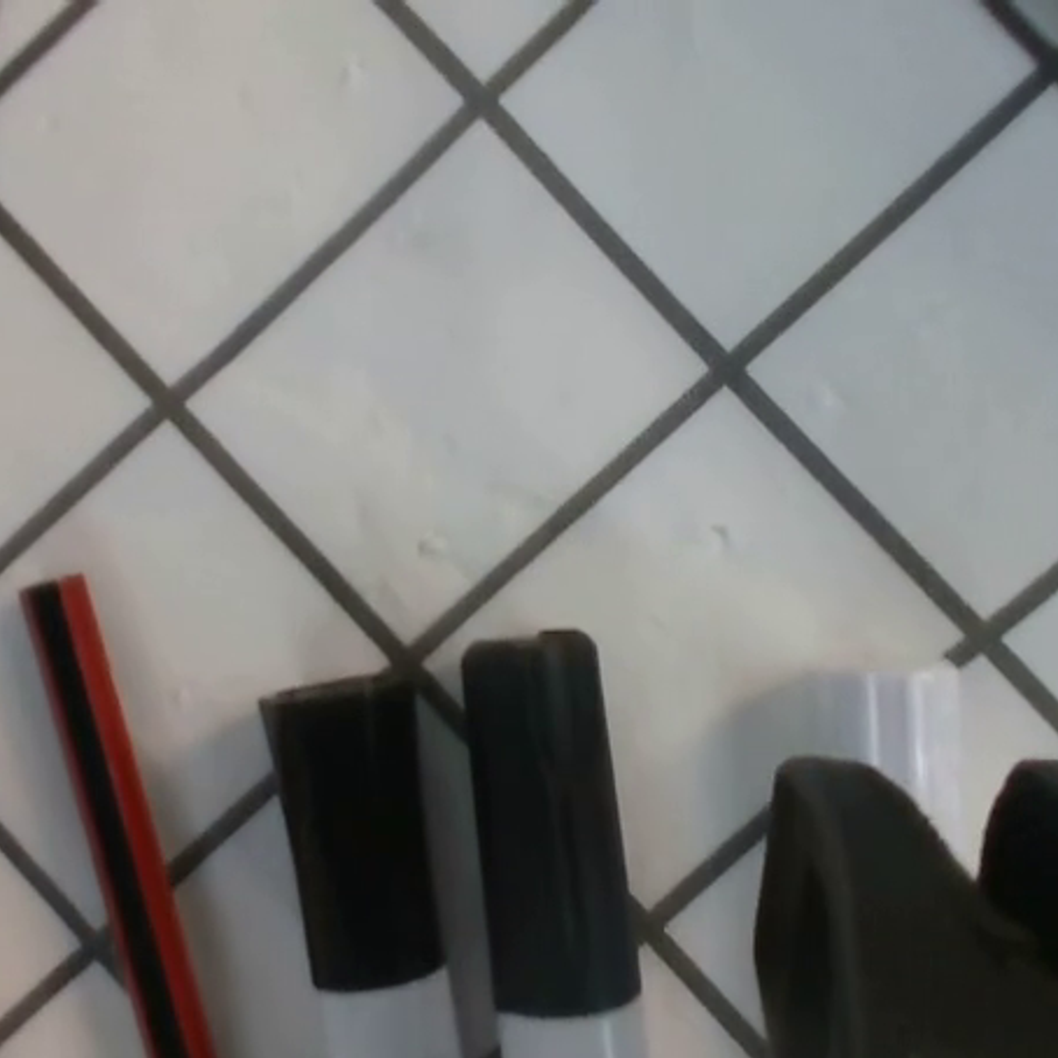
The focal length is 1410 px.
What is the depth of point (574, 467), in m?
0.155
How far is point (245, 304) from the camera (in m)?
0.158
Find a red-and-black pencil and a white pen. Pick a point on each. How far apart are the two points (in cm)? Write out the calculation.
Red-and-black pencil: pixel (59, 607), depth ~ 15.3 cm
White pen: pixel (565, 968), depth ~ 14.0 cm
Difference across the image ~ 6.4 cm
Depth difference = 15.3 - 14.0 = 1.3 cm
Total distance = sqrt(difference across the image**2 + depth difference**2) = sqrt(6.4**2 + 1.3**2) = 6.5 cm
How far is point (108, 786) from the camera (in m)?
0.153
